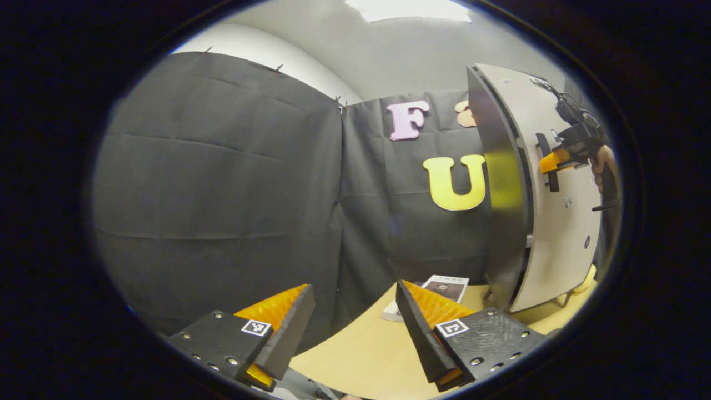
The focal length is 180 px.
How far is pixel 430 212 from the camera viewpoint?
932mm

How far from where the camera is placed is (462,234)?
0.815 meters

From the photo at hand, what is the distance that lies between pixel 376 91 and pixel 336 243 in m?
3.156

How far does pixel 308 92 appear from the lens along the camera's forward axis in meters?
1.135

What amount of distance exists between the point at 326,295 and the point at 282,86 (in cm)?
162.7

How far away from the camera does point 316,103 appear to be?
120.0 cm

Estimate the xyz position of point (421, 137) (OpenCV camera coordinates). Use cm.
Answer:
(45.5, -48.4, 105.8)

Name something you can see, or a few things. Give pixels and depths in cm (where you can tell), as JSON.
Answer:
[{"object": "tall pale cabinet", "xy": [502, 183], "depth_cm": 45.3}, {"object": "light wooden table", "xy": [361, 355]}, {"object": "dark vertical handle", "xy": [553, 182]}]

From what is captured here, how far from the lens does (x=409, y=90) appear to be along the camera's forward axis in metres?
2.514

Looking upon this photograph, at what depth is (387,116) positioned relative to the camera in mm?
1206

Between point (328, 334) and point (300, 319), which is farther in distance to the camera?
point (328, 334)

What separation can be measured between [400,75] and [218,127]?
2.894 metres

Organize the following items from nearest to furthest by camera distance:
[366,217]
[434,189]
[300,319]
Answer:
[300,319]
[434,189]
[366,217]

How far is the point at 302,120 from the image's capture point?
105.5 centimetres

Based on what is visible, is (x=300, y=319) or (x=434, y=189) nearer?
(x=300, y=319)

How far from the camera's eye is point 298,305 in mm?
107

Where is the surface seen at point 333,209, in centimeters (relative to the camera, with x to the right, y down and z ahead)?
(-13.2, 6.3, 113.7)

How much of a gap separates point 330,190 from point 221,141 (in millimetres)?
750
